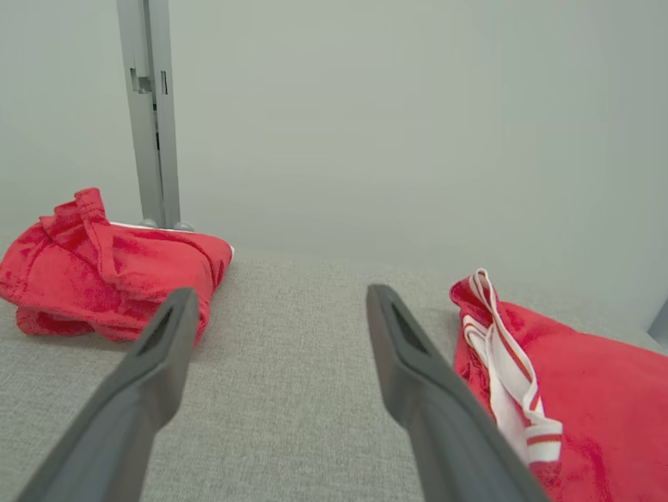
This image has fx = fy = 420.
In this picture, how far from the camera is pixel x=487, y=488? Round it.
6 centimetres.
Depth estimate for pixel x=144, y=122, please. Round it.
69 centimetres.
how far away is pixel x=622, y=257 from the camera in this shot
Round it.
83 centimetres.
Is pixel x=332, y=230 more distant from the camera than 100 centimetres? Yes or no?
No.
